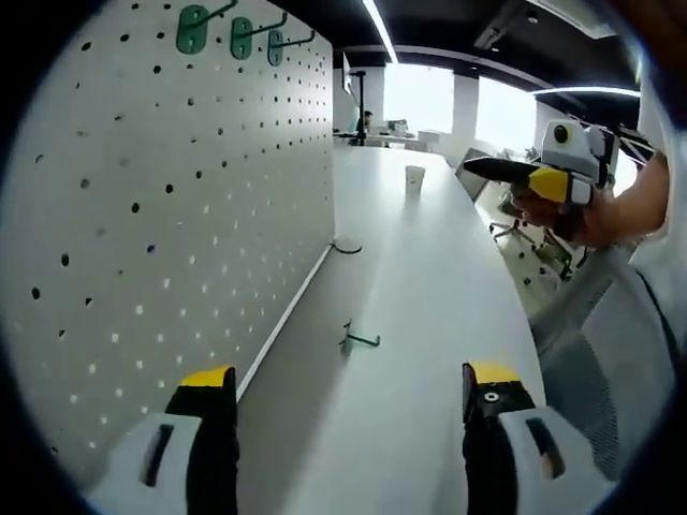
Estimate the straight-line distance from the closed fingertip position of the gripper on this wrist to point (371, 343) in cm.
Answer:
13.8

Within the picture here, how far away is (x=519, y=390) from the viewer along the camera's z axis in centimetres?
6.4

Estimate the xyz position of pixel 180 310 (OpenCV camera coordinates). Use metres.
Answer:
(-0.113, 0.033, 0.121)

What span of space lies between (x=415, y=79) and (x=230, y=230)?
5811 mm

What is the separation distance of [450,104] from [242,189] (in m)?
5.852

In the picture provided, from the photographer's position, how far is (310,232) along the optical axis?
0.325m

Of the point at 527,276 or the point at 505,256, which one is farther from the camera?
the point at 505,256

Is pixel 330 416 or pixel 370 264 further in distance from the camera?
pixel 370 264

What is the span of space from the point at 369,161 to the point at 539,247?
206.6cm

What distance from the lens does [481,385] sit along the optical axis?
0.076 m

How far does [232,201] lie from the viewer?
0.158 m

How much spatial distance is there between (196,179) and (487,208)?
11.203 feet

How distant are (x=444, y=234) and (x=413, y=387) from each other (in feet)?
1.194

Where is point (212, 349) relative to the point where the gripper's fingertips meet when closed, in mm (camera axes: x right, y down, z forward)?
(-110, 22, 30)

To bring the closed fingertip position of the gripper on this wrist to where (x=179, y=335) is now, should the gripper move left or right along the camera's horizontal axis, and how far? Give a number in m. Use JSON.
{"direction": "left", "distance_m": 0.114}

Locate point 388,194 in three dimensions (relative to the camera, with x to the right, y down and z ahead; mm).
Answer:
(126, -210, 679)

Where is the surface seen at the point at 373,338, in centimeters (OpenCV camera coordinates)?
(3.1, 9.2, 26.2)

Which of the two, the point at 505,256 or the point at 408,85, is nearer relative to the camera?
the point at 505,256

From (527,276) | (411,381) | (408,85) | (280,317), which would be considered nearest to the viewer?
(411,381)

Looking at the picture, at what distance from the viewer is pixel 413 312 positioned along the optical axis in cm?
29.4

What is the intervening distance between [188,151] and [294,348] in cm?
22.6

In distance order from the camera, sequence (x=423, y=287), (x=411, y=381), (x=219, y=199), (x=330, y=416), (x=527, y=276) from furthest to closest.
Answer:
(x=527, y=276), (x=423, y=287), (x=411, y=381), (x=330, y=416), (x=219, y=199)

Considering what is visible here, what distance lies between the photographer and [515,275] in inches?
61.16

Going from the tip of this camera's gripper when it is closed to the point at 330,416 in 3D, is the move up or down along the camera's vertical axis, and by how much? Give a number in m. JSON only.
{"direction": "down", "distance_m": 0.099}

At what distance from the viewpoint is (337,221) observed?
519 mm

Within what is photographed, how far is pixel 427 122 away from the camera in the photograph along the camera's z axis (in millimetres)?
4361

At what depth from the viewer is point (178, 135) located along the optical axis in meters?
0.092
